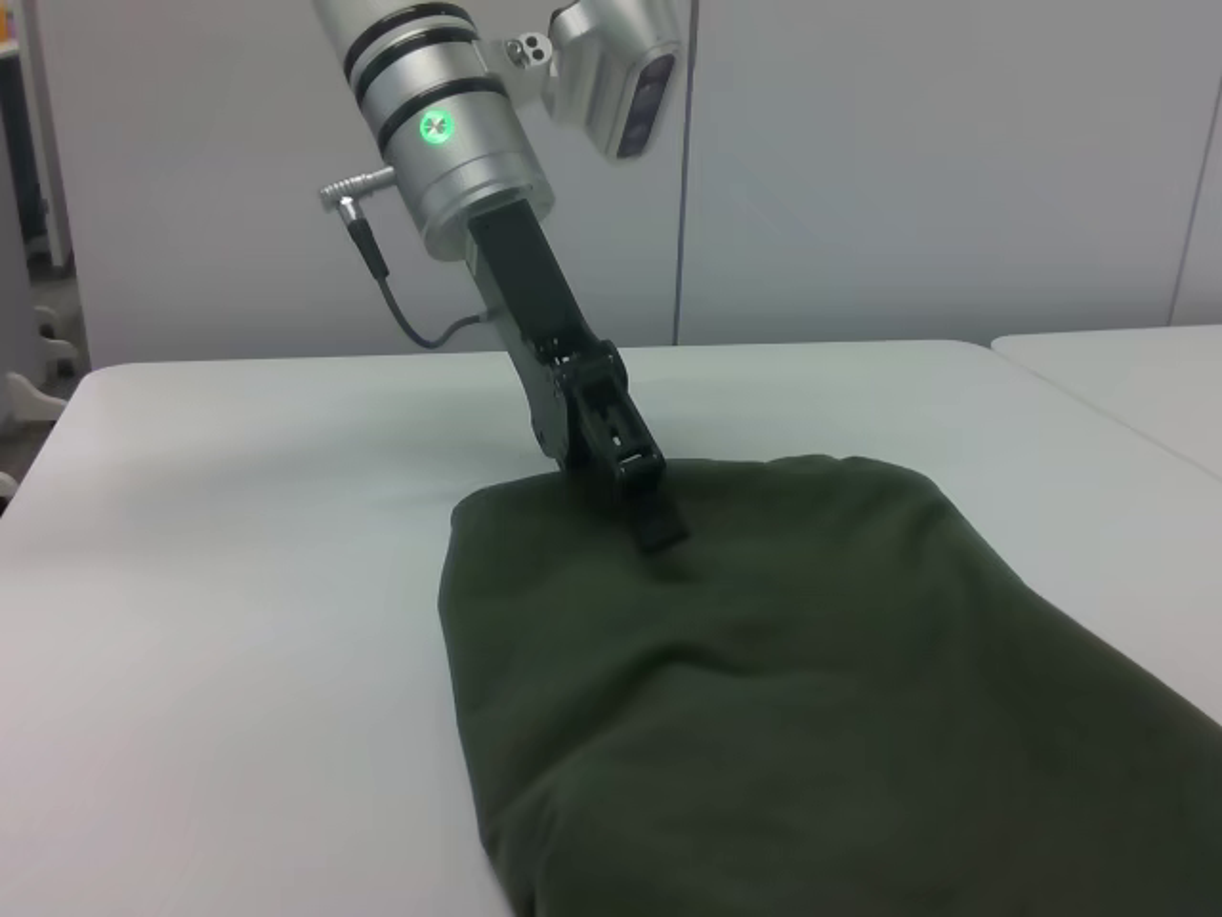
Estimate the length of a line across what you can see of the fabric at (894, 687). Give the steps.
Physical size ≈ 24.0 cm
Edge pixels: (455, 687), (1165, 687)
Size in pixels = 1165 − 455 = 710 px
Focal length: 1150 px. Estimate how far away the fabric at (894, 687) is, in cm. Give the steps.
Distance from the camera = focal length × physical size / size in pixels = 1150 × 24.0 / 710 = 38.9 cm
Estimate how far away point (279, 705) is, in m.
0.390
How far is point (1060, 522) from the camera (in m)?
0.546
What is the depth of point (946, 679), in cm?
39.4
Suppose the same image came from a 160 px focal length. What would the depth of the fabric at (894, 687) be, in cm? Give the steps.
Distance from the camera = focal length × physical size / size in pixels = 160 × 24.0 / 710 = 5.4 cm
